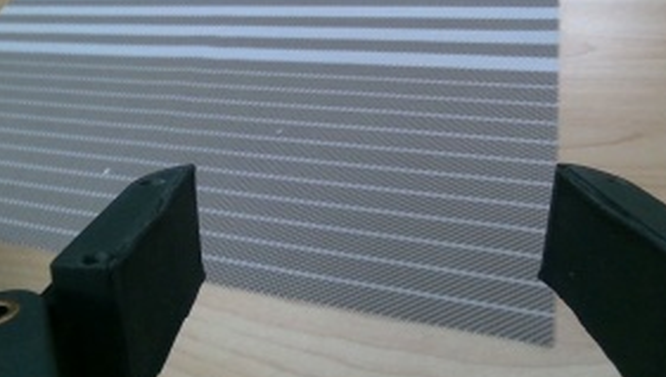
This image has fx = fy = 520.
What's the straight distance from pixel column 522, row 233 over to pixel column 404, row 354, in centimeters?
7.5 cm
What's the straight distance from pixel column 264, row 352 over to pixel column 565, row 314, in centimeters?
12.5 cm
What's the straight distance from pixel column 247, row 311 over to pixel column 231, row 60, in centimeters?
17.7 cm
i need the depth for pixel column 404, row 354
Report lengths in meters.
0.211 m
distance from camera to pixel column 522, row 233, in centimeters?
23.0 cm
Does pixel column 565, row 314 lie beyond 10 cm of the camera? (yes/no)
yes
